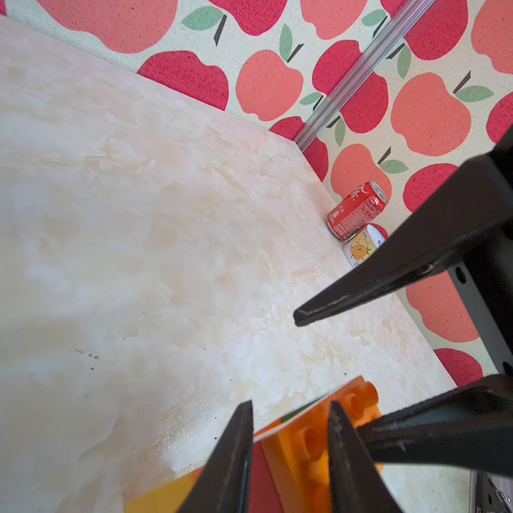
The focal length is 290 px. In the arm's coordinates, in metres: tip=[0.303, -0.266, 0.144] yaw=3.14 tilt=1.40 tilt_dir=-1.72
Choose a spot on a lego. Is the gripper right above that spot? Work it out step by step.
Lego: pixel (304, 449)
Going straight down, the gripper lands at: (289, 413)
Gap right in the picture ≈ 0.003 m
Gap up in the picture ≈ -0.010 m
Picture right, in the arm's axes = (cos(yaw), sin(yaw)) = (cos(3.14), sin(3.14)) = (-1.000, 0.002)
Picture up, in the arm's axes = (-sin(yaw), cos(yaw)) = (-0.002, -1.000)
Move = gap right × picture right + gap up × picture up = 0.003 × (-1.000, 0.002) + (-0.010) × (-0.002, -1.000) = (-0.003, 0.010) m
Goal = tip + move = (0.303, -0.266) + (-0.003, 0.010) = (0.300, -0.256) m
Distance to move = √((-0.003)² + 0.010²) = 0.010 m
Lined up (within 0.02 m)? 0.010 < 0.02, so yes
